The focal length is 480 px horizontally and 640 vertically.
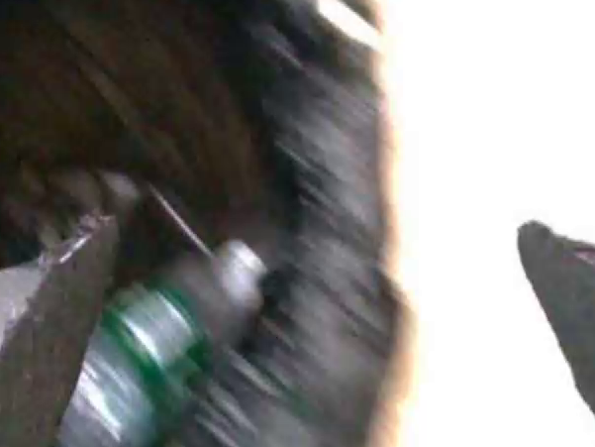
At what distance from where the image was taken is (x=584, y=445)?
36.4 centimetres

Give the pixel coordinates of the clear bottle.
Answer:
(147, 354)

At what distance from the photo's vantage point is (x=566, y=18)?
60.9 cm

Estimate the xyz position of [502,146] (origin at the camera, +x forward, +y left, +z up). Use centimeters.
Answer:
(53.0, -22.1, 6.2)

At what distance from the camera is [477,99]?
1.887 ft

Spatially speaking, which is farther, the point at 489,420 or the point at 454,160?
the point at 454,160

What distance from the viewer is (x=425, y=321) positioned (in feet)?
1.461

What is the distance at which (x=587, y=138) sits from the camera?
0.508 meters

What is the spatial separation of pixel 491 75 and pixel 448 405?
0.327m

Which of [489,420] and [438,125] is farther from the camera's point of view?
[438,125]

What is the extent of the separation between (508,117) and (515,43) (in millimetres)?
105

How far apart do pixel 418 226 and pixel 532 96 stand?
187mm

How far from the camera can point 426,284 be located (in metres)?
0.466

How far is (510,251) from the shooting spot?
0.462 meters

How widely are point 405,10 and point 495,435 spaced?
18.81 inches

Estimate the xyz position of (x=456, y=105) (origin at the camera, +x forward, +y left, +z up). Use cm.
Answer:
(57.8, -18.8, 10.4)

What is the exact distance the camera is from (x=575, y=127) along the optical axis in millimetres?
519

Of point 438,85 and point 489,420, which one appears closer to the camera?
point 489,420
